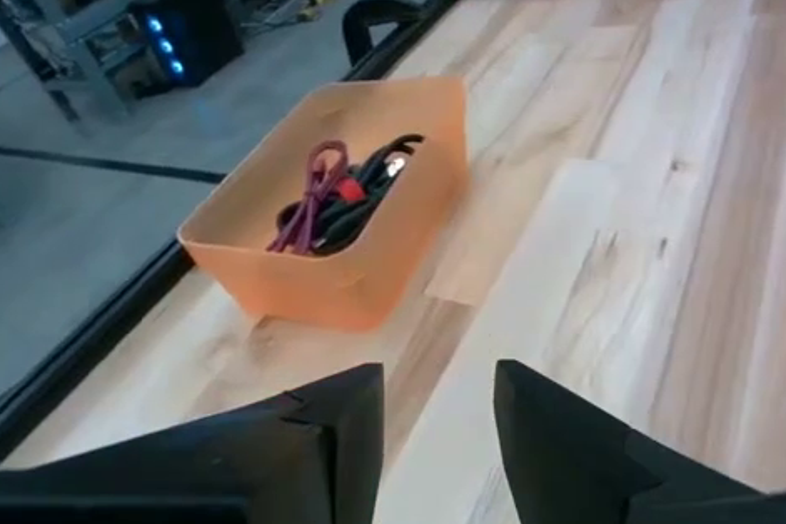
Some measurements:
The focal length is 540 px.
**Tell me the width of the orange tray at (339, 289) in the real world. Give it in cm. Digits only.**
20.7

